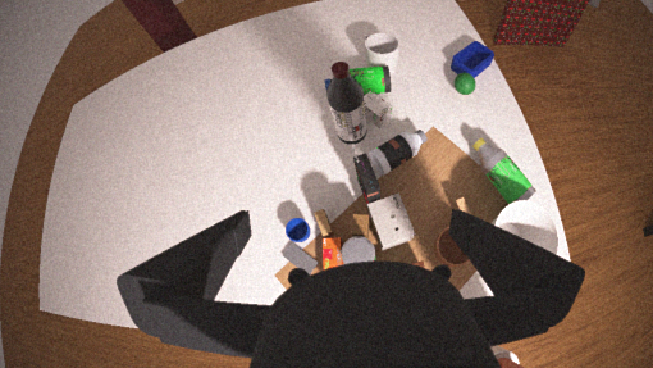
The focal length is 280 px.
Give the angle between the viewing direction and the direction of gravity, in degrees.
23
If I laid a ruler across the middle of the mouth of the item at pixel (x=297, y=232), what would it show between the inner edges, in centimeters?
4.2
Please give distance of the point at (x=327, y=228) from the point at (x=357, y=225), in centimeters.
7.3
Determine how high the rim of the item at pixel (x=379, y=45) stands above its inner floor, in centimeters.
7.5
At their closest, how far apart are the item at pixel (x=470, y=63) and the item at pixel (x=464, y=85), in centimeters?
1.2
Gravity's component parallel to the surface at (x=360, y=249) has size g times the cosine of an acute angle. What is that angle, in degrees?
90
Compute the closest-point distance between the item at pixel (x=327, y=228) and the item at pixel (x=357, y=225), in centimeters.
4.1
